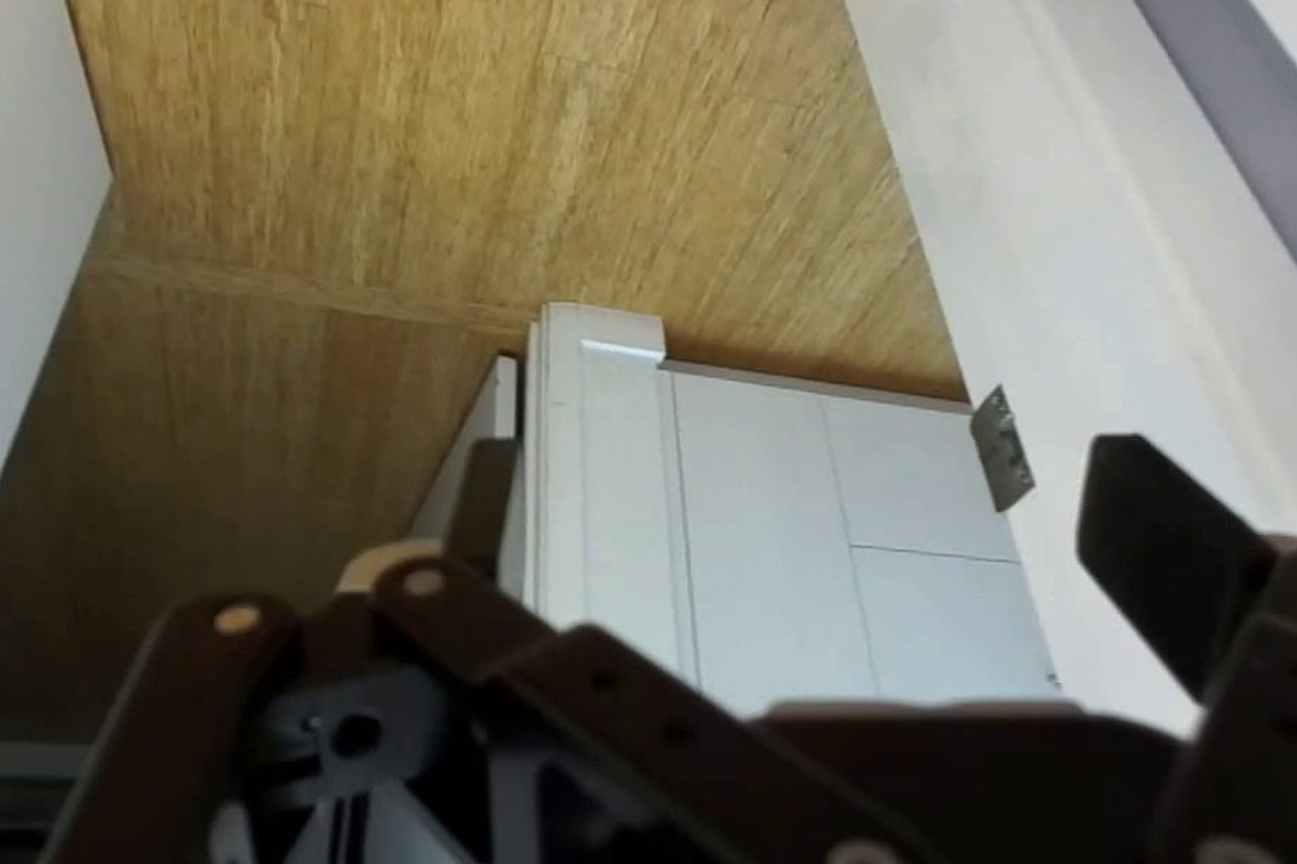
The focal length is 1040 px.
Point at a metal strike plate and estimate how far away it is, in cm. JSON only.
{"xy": [1001, 450], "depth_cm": 49.9}
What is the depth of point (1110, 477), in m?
0.152
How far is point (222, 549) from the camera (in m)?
2.844
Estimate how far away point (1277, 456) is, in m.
0.362
